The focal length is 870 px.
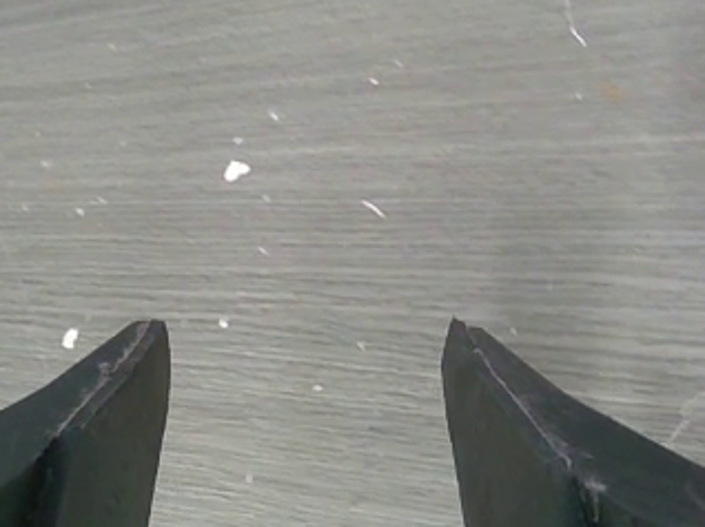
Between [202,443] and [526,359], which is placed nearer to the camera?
[526,359]

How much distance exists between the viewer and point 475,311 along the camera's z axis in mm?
306

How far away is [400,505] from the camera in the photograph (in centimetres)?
30.6

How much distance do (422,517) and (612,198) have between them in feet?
0.414

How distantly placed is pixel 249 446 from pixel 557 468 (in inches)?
10.21

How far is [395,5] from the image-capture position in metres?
0.338

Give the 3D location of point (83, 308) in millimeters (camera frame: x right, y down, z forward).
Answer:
(-118, 20, 379)

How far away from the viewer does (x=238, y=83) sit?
364 mm

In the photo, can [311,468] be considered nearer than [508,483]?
No

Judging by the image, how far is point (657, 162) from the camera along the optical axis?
0.289 m

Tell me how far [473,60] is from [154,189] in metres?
0.147

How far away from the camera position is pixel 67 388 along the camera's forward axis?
109 mm

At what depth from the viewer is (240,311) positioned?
34.6 centimetres

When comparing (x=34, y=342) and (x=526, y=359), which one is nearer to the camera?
(x=526, y=359)

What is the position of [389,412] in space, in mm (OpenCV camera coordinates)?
(13, 53, 313)

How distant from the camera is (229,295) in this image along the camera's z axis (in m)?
0.349

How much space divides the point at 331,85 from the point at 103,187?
0.383 feet

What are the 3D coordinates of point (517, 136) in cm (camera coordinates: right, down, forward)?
(5.8, -4.5, 31.0)

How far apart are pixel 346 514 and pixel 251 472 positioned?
0.137 ft

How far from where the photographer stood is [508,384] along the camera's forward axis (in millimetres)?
113

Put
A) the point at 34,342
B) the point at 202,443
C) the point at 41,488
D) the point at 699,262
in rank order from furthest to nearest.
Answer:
the point at 34,342 → the point at 202,443 → the point at 699,262 → the point at 41,488

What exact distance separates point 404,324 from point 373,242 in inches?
1.31

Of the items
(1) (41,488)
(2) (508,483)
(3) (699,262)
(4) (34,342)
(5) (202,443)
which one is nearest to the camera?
(1) (41,488)
